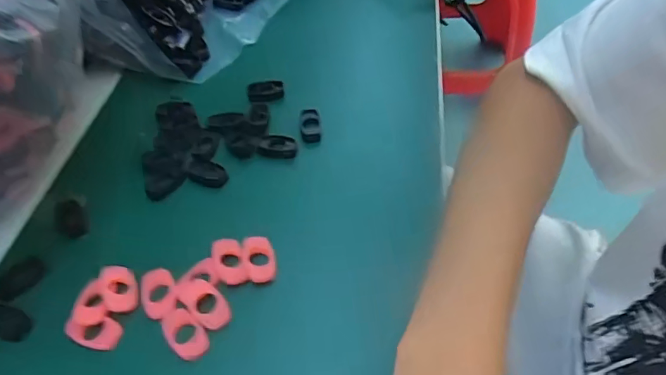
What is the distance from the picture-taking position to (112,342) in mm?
278

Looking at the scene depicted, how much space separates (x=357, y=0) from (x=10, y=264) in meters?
0.42

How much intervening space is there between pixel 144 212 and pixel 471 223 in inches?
8.98

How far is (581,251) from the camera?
0.47m

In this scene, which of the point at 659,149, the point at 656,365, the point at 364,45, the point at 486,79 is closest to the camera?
the point at 659,149

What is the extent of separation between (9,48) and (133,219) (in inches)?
5.60

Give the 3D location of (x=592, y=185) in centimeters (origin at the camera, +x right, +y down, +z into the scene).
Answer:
(25.6, -0.2, 47.5)

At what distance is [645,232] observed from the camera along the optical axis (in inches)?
11.93

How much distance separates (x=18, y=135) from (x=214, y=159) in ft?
0.41

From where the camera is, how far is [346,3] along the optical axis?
0.54 meters

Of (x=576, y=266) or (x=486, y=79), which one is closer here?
(x=576, y=266)

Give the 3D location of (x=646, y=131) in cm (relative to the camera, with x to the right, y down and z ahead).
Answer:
(17.7, -3.2, 27.3)

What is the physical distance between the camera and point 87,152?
34.9cm

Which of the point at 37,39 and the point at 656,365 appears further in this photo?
the point at 656,365

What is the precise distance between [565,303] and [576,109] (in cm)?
21.2

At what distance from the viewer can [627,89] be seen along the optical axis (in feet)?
0.87

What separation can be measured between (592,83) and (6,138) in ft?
1.11

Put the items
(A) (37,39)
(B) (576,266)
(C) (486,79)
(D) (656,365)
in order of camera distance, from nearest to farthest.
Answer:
1. (A) (37,39)
2. (D) (656,365)
3. (B) (576,266)
4. (C) (486,79)

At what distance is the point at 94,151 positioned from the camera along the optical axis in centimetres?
35.0

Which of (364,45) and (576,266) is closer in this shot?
(576,266)

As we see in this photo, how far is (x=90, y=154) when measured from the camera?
1.148 feet

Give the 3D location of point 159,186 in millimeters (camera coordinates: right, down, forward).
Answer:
(-126, -1, 350)

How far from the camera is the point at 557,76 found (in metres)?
0.29
